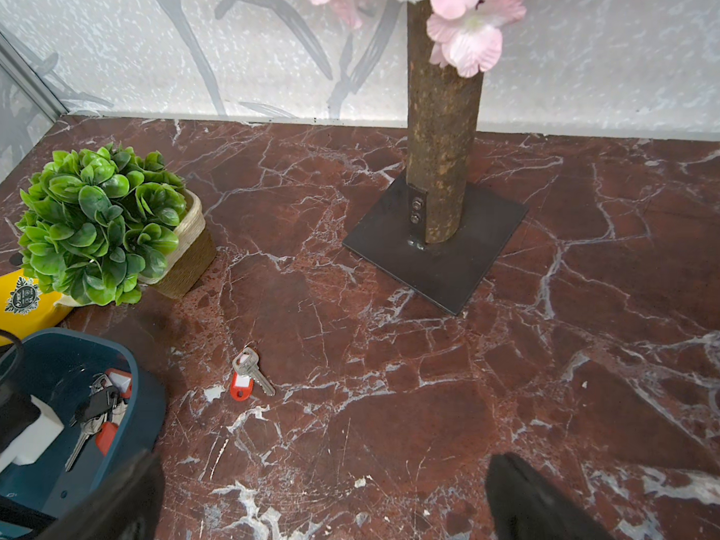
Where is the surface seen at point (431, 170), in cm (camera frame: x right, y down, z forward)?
(5.7, -7.6, 28.8)

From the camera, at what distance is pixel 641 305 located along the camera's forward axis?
32.7 centimetres

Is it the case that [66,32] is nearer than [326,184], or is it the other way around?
[326,184]

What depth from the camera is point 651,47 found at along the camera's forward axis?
38.2cm

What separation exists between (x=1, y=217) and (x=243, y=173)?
1.340ft

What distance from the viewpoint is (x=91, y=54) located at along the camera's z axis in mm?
529

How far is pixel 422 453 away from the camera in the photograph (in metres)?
0.285

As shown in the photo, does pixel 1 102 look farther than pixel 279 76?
Yes

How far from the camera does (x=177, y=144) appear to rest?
0.517m

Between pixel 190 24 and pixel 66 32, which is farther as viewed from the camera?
pixel 66 32

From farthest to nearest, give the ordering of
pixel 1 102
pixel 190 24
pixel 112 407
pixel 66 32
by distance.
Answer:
pixel 1 102 > pixel 66 32 > pixel 190 24 > pixel 112 407

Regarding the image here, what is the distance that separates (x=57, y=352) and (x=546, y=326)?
0.472m

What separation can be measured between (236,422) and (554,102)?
0.493m

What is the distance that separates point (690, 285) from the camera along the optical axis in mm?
332

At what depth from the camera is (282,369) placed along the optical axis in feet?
1.077

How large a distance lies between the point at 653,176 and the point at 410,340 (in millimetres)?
303

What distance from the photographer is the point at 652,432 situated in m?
0.281

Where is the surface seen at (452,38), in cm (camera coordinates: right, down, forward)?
(4.3, -10.4, 17.1)

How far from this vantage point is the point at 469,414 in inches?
11.64

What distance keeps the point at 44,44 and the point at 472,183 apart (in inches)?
28.68

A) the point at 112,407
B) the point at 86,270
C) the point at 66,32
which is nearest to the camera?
the point at 86,270

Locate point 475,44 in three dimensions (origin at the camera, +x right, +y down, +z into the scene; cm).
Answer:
(5.4, -10.1, 17.2)

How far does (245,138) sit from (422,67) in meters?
0.354
